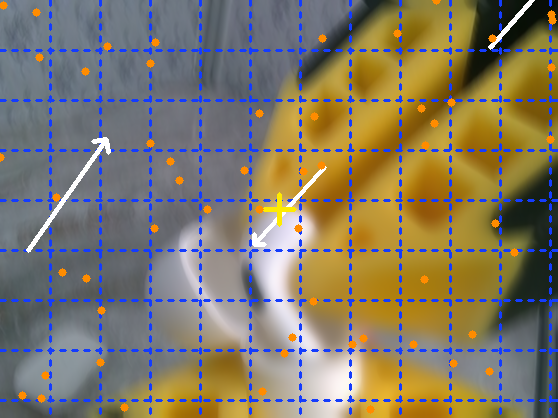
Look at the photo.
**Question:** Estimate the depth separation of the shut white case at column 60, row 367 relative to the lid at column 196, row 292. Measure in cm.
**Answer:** The additional distance from the camera to the shut white case at column 60, row 367, beyond the lid at column 196, row 292, is 24 centimetres.

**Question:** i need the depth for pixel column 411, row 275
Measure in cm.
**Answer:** In camera coordinates, pixel column 411, row 275 has a depth of 6 centimetres.

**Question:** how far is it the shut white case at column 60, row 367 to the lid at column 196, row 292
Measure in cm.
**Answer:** The lid at column 196, row 292 lies at a distance from the shut white case at column 60, row 367 of about 30 centimetres.

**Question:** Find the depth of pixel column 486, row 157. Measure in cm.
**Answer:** Along the camera's viewing axis, pixel column 486, row 157 is 7 centimetres out.

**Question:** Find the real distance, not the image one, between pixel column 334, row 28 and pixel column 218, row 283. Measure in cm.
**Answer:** The segment joining pixel column 334, row 28 and pixel column 218, row 283 has a length of 73 centimetres.

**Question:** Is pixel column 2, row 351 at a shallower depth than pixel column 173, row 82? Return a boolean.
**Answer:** true

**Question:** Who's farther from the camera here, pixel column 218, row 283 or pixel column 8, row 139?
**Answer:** Between pixel column 218, row 283 and pixel column 8, row 139, the greater distance from the camera belongs to pixel column 8, row 139.

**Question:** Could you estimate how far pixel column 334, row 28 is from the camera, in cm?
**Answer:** From where the picture was taken, pixel column 334, row 28 is about 71 centimetres away.

